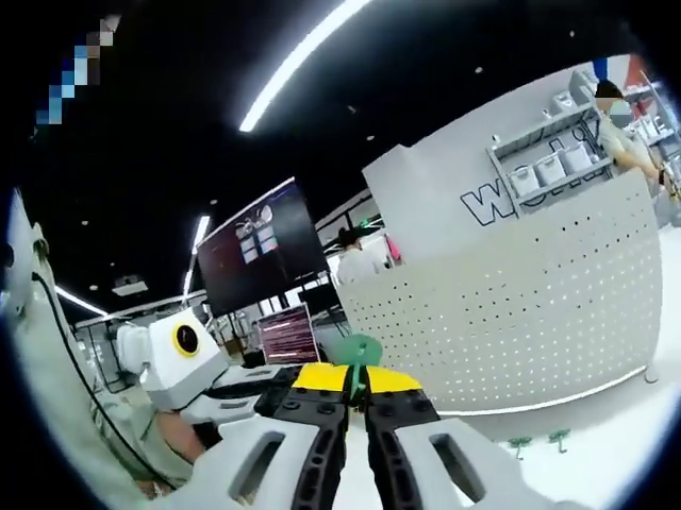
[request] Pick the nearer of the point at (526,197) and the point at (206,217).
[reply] point at (526,197)
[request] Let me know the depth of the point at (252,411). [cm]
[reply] 10
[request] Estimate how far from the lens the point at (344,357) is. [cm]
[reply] 12
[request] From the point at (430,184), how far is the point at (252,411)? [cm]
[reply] 298
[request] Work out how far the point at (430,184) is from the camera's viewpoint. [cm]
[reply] 268
